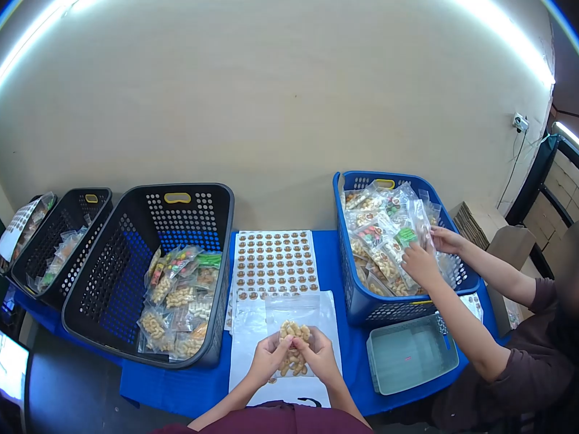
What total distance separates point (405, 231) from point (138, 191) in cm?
97.6

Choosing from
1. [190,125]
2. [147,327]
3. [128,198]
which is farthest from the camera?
[190,125]

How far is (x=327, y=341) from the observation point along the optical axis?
1.153 feet

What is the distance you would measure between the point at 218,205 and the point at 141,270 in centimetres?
42.1

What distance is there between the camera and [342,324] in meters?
0.686

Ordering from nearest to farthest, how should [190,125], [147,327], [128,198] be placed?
[147,327], [128,198], [190,125]

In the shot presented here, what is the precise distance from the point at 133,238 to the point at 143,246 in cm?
6.9

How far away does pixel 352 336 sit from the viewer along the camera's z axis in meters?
0.655

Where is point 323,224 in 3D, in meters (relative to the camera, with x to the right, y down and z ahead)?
(0.156, 0.036, 1.021)

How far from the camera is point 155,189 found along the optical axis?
66.8 centimetres

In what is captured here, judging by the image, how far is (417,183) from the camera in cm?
81.8

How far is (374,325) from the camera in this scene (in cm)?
63.0

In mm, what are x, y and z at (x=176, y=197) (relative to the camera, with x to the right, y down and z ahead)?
(-387, -67, 693)

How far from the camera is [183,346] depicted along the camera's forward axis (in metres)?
0.556

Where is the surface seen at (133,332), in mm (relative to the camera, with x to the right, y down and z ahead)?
(-545, 406, 557)

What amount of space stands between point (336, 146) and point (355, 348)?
2.398ft

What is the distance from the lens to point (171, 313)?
0.642 metres

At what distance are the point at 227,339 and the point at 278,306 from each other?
0.386 meters

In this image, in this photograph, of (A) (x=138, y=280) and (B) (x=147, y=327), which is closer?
(B) (x=147, y=327)

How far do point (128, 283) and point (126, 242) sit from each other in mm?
149

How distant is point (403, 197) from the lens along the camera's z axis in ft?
2.602

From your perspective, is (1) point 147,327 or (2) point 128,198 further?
(2) point 128,198
